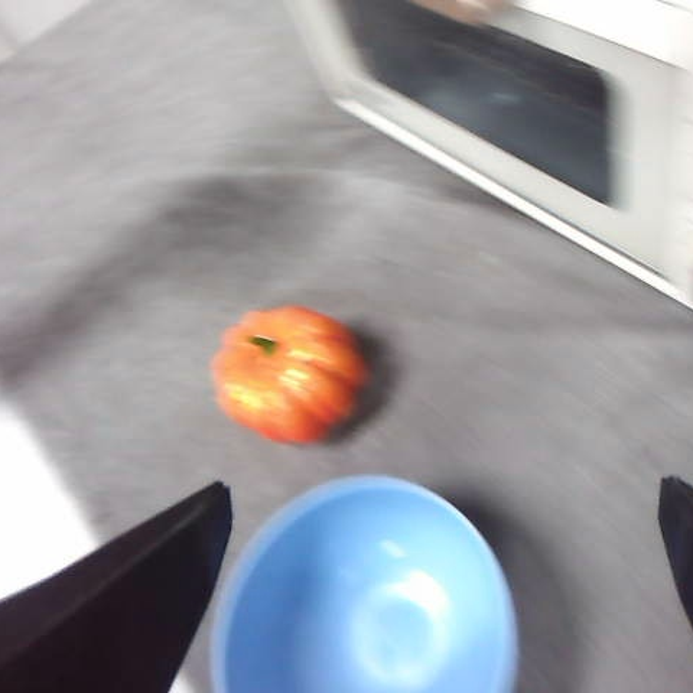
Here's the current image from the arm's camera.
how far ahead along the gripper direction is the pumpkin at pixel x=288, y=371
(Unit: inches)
9 inches in the pointing direction.
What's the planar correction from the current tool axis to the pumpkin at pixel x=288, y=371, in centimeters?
Move 9 centimeters left and 8 centimeters down.
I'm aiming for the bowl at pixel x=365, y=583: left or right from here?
Left, I think.
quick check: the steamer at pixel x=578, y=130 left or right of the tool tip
Pretty sure it's right.
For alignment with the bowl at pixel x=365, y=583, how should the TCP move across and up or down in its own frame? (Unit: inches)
You'd move 2 inches left and 7 inches down.
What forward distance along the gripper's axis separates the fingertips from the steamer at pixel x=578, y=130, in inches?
Around 9 inches to go.
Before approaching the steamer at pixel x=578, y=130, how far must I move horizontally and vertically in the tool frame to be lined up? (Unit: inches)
Go 3 inches right and 2 inches up.
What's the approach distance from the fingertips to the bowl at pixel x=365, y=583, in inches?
7 inches in the pointing direction.
